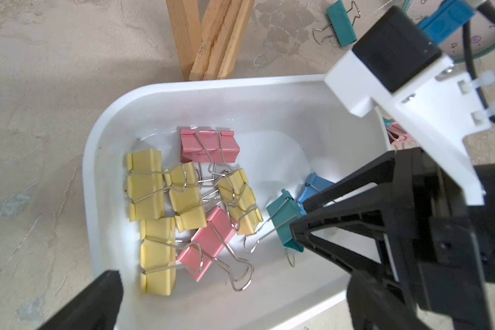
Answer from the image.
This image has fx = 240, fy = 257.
Q: Once the picture is given a quarter turn to the left, is the loose teal clip near (x=341, y=25) positioned lower or higher than the binder clips near (x=188, y=199)?
A: higher
Q: Splitting the photo down the middle, which half would be wrong to throw away if the loose teal clip near (x=341, y=25) is needed, left or right?
A: right
Q: Viewed upside down, would the binder clips near (x=188, y=199) look lower in the photo than the wooden easel near (x=179, y=13)?
A: no
Q: Would a depth camera at this viewpoint give the binder clips near (x=188, y=199) a greater depth reading than the loose teal clip near (x=341, y=25)?
A: no
